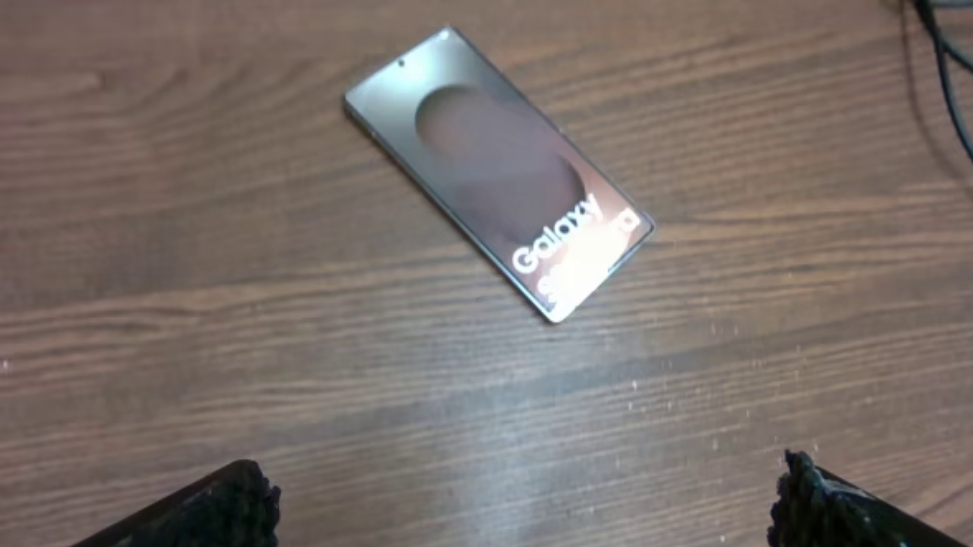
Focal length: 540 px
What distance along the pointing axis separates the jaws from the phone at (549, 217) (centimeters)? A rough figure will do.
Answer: 20cm.
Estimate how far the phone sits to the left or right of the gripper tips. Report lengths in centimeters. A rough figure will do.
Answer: Right: 1cm.
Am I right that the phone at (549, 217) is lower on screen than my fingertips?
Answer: No.
